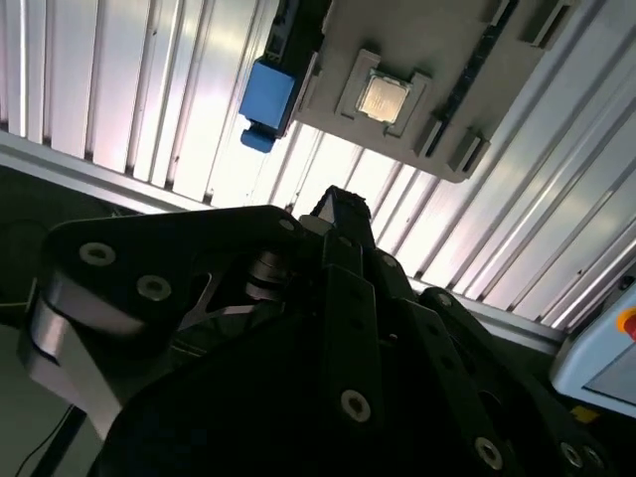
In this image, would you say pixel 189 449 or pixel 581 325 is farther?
pixel 581 325

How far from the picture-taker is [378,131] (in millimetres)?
345

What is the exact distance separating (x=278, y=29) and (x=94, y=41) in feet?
0.772

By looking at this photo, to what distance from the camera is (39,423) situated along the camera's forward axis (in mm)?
1409

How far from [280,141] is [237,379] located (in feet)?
1.035

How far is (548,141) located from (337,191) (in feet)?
0.911

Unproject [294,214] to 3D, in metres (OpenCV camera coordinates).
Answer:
(-0.022, -0.022, 0.402)

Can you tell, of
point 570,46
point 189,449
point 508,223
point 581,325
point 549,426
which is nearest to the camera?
point 189,449

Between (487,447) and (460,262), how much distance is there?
376mm

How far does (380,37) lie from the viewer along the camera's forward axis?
1.008 ft

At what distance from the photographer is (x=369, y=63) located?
31.0cm

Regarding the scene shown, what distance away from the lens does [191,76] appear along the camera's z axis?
0.337m

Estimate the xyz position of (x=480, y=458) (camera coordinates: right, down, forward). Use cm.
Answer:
(2.7, 3.7, 6.5)

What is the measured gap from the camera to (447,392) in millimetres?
77

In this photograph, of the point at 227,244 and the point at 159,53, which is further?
the point at 159,53

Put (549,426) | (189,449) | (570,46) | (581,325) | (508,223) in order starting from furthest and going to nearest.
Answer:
1. (581,325)
2. (508,223)
3. (570,46)
4. (549,426)
5. (189,449)

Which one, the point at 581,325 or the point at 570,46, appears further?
the point at 581,325

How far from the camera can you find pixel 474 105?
0.331 metres

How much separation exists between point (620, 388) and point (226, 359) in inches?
21.77

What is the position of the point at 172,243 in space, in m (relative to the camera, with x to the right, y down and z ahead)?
(-0.032, 0.002, 0.087)

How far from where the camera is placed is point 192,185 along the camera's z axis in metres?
0.390

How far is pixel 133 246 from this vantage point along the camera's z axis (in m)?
0.081

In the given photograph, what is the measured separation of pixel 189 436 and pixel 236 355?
19 millimetres
